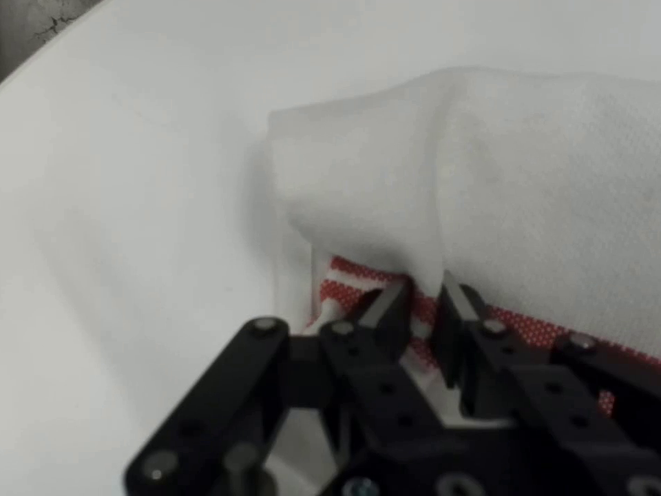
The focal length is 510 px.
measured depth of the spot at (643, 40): 15.3 cm
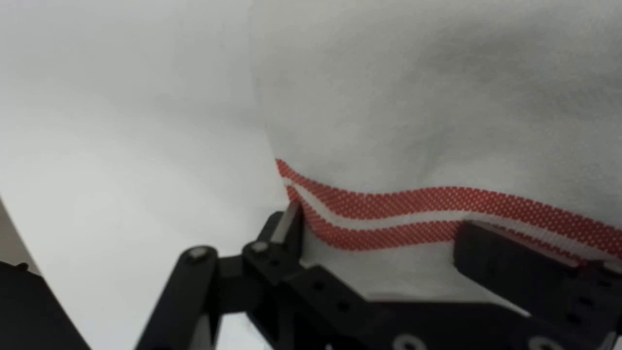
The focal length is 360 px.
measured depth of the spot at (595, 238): 12.4 cm
